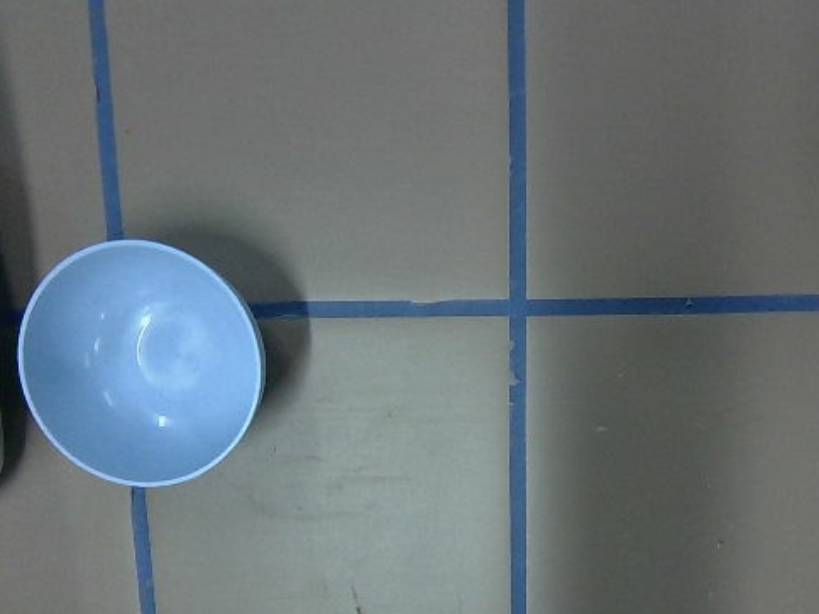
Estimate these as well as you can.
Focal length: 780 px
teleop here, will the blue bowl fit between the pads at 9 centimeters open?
no

